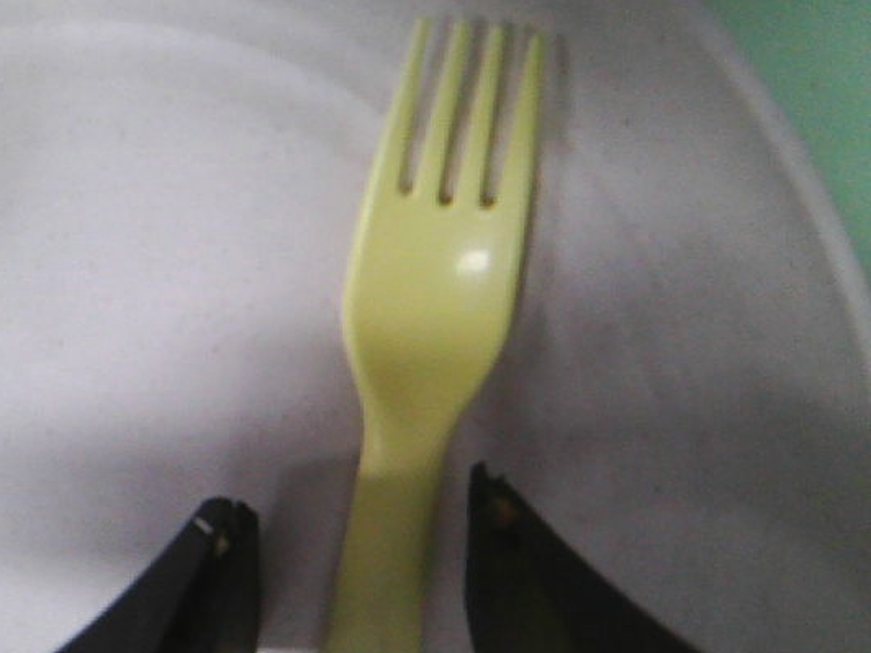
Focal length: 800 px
Is the fork at (436, 259) on the left or right of the gripper as seen in the photo?
right
What is the forward (approach-axis) distance from the jaw tips to the fork at (436, 259)?
12 mm
vertical offset of the fork at (436, 259) from the tool axis in the gripper's own frame?
up by 40 mm
